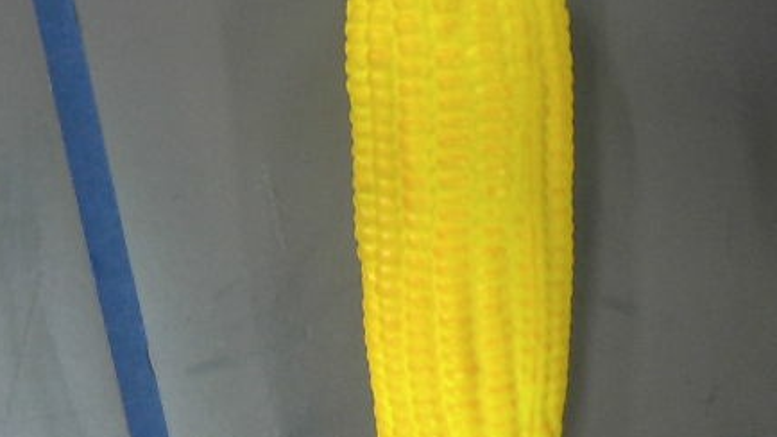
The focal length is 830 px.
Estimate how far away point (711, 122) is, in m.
0.21
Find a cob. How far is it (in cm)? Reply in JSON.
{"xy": [462, 271], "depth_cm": 17.4}
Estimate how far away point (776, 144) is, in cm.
21.6
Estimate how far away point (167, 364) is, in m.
0.22
